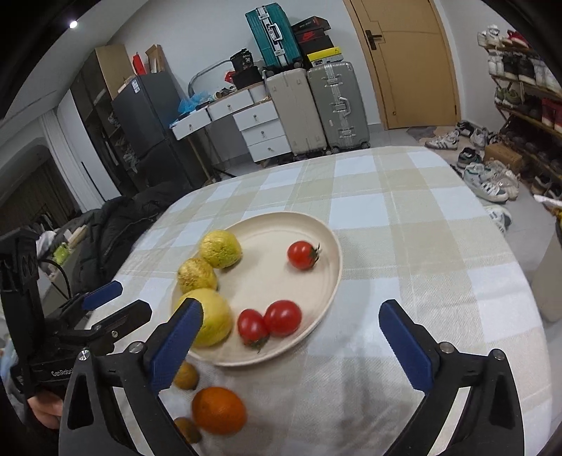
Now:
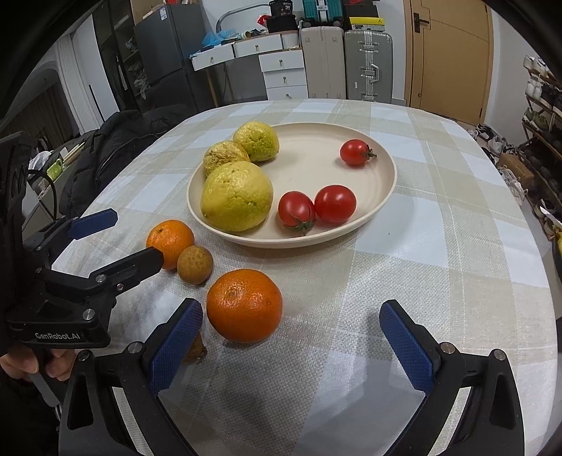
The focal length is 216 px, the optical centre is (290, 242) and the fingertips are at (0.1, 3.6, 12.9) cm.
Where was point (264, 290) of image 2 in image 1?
[228, 405]
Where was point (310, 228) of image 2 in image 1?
[265, 342]
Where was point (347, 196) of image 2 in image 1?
[291, 311]
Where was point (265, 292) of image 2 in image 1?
[228, 407]
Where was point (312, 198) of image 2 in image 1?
[262, 315]
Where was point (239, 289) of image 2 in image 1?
[210, 405]
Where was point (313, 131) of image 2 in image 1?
[273, 220]
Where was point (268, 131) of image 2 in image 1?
[228, 239]
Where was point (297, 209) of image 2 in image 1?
[250, 328]
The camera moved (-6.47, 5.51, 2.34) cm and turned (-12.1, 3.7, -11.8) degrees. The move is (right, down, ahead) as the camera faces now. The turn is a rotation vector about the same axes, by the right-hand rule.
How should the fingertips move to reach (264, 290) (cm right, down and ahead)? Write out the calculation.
Same point in image 1: (228, 405)
Lens distortion: too large to triangulate
Estimated depth ≈ 11.8 cm
Right of the camera = (x - centre x) × depth / focal length = (264 - 290) × 11.8 / 216 = -1.4 cm
Down from the camera = (y - centre y) × depth / focal length = (290 - 242) × 11.8 / 216 = 2.6 cm
Offset = (right, down, depth) - fingertips = (-1.4, 2.6, 11.8) - (0.1, 3.6, 12.9) = (-1.5, -1.0, -1.1) cm
Would the fingertips close on that exact spot? maybe
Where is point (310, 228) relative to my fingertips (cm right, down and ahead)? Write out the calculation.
Same point in image 1: (265, 342)
Lens distortion: small
Corrected for the turn = (265, 342) rotated by (12.1, -3.7, 11.8) degrees = (239, 284)
Shift in x = 239 - 310 = -71 px
Pixels from centre = 239 - 290 = -51 px
Depth = (focal length × move right - pixels from centre × move ahead) / shift = (216 × (-6.47) - (-51) × 2.34) / (-71) = (-1397.52 - (-119.34)) / (-71) = -1278.18 / (-71) = 18.0 cm
Right of the camera = (x - centre x) × depth / focal length = (310 - 290) × 18.0 / 216 = 1.7 cm
Down from the camera = (y - centre y) × depth / focal length = (228 - 242) × 18.0 / 216 = -1.2 cm
Offset = (right, down, depth) - fingertips = (1.7, -1.2, 18.0) - (0.1, 3.6, 12.9) = (1.6, -4.8, 5.1) cm
Would the fingertips close on that exact spot? no
